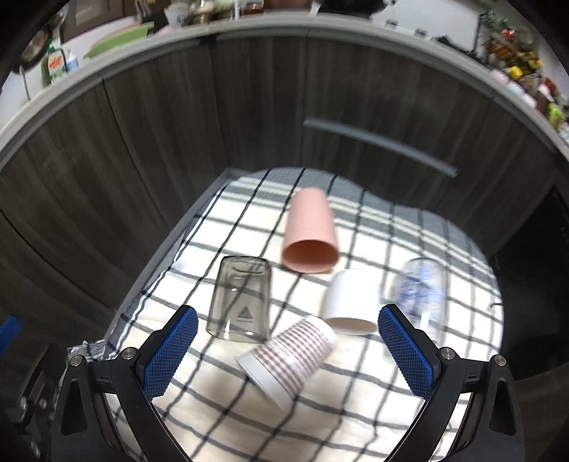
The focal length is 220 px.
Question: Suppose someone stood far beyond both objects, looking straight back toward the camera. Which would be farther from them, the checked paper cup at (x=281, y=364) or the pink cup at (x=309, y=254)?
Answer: the checked paper cup

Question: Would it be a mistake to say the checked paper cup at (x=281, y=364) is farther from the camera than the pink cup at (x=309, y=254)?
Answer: yes

